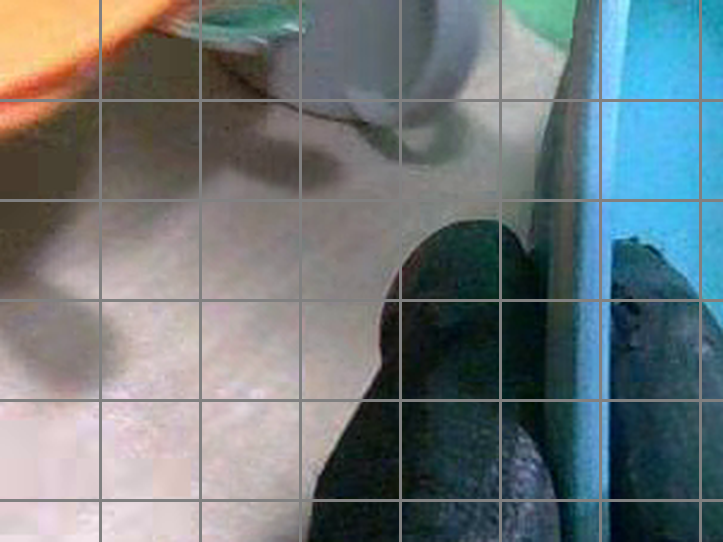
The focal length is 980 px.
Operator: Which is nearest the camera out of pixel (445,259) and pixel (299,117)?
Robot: It looks like pixel (445,259) is nearer.
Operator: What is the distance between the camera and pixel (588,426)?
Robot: It's 6.5 cm away.
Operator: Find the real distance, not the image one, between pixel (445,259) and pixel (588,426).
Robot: Roughly 2.0 cm in a straight line.
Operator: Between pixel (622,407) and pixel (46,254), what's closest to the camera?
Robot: Pixel (622,407) is closer to the camera.
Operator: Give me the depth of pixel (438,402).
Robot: 6.6 cm or so.
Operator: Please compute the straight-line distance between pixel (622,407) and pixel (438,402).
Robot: Roughly 1.3 cm in a straight line.
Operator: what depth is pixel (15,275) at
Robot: It's about 22.9 cm away.
